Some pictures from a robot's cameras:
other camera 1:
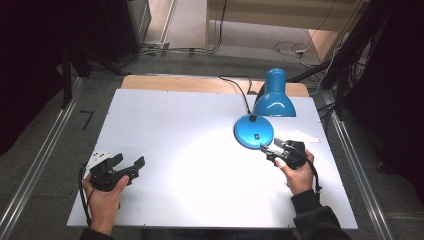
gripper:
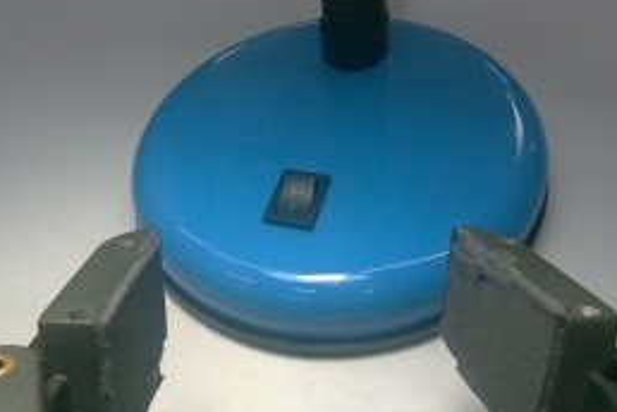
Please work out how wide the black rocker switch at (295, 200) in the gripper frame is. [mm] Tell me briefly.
Something like 14 millimetres.
